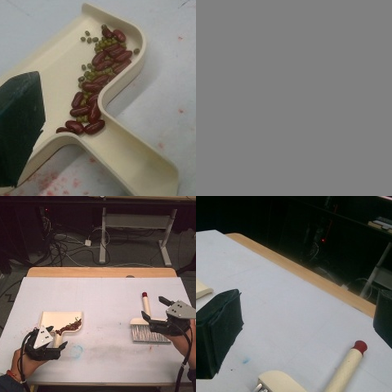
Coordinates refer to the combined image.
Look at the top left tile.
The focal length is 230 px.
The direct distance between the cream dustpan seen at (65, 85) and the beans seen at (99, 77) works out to 0.031 m.
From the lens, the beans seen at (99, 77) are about 0.184 m away.
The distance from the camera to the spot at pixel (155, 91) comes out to 0.170 m.
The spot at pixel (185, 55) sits 0.182 m from the camera.
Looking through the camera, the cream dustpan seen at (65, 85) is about 0.195 m away.
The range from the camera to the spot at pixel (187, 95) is 0.161 m.
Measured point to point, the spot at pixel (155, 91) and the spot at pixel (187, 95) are 0.024 m apart.
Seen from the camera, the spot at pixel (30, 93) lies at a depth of 0.095 m.
